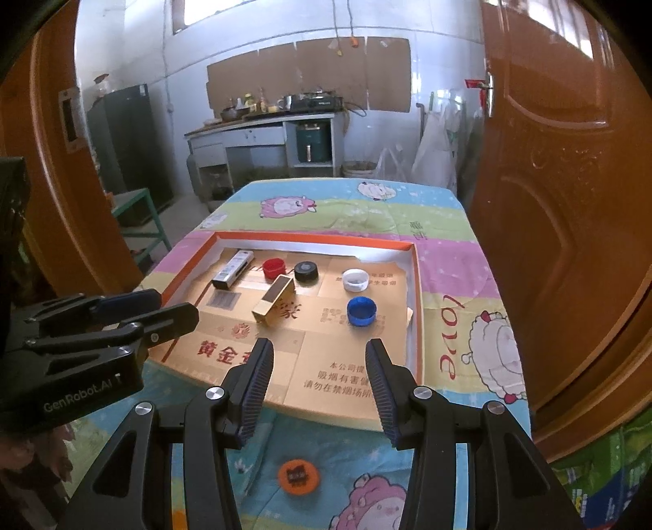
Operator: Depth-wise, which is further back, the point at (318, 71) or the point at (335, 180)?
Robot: the point at (318, 71)
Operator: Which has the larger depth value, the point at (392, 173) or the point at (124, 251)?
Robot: the point at (392, 173)
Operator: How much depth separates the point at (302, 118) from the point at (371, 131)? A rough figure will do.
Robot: 35 centimeters
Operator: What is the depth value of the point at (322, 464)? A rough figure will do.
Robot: 16 centimeters
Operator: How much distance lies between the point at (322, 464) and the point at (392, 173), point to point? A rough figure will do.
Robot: 129 centimeters
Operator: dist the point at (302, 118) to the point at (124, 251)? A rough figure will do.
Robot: 144 centimeters
